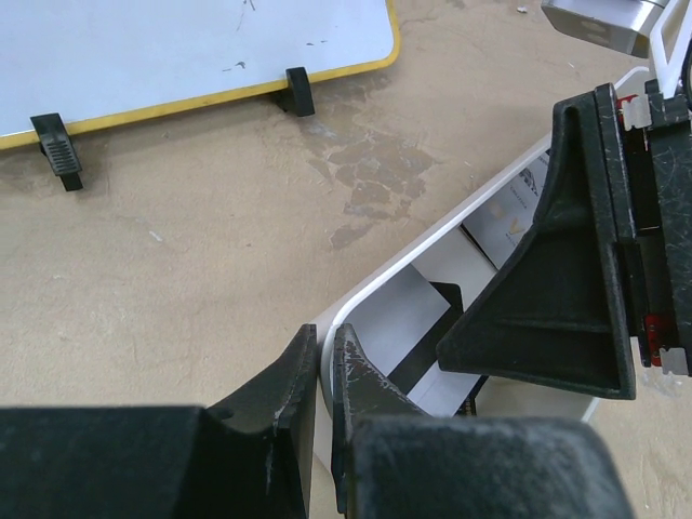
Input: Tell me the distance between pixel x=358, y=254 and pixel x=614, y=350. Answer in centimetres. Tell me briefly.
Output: The distance of pixel x=358, y=254 from pixel x=614, y=350 is about 16 centimetres.
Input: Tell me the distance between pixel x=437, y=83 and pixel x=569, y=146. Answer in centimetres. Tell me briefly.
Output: The distance of pixel x=437, y=83 from pixel x=569, y=146 is about 25 centimetres.
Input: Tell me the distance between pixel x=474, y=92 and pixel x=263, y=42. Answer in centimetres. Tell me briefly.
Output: The distance of pixel x=474, y=92 from pixel x=263, y=42 is about 19 centimetres.
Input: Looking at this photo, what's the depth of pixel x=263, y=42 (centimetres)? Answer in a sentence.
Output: The distance between the camera and pixel x=263, y=42 comes out to 28 centimetres.
